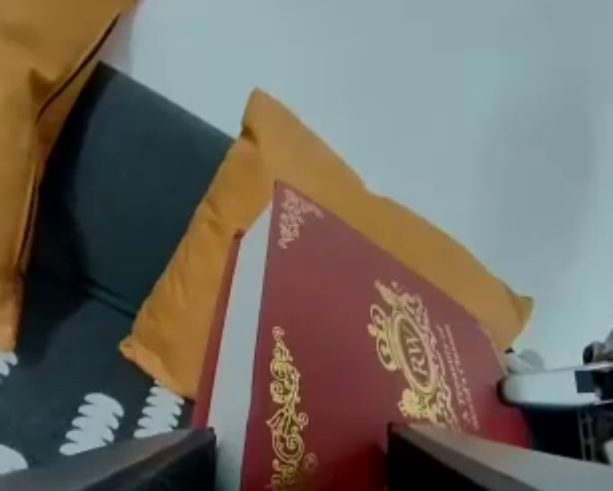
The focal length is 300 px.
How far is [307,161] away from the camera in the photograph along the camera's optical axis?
1.045 ft

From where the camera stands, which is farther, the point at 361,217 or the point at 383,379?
the point at 361,217

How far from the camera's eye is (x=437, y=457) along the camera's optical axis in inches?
2.39

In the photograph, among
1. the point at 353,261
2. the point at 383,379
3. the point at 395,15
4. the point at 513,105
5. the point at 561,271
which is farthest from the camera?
the point at 561,271

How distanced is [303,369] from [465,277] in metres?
0.351

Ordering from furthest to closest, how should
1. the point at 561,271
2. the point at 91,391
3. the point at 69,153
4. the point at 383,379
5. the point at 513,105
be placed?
1. the point at 561,271
2. the point at 513,105
3. the point at 69,153
4. the point at 91,391
5. the point at 383,379

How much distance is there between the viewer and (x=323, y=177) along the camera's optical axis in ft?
1.046

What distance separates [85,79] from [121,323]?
0.344 meters

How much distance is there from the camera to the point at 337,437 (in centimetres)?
8.7

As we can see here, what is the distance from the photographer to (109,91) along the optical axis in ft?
1.208

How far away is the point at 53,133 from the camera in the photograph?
30.4 centimetres

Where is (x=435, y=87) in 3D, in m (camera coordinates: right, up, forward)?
(0.213, 0.267, 0.461)

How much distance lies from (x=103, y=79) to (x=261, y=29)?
9.47 inches

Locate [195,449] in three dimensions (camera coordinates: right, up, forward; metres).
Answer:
(-0.029, -0.053, 0.065)

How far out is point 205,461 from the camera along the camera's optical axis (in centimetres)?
6.8

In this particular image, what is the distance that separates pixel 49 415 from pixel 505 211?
0.790m

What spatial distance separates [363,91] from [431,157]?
6.48 inches

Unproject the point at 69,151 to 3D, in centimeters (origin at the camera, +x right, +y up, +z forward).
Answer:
(-32.5, 13.8, 35.2)

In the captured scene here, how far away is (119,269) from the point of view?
413 mm

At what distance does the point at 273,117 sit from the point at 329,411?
0.308 metres

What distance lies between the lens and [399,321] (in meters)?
0.128

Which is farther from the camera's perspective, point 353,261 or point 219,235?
point 219,235

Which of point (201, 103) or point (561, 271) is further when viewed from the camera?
point (561, 271)
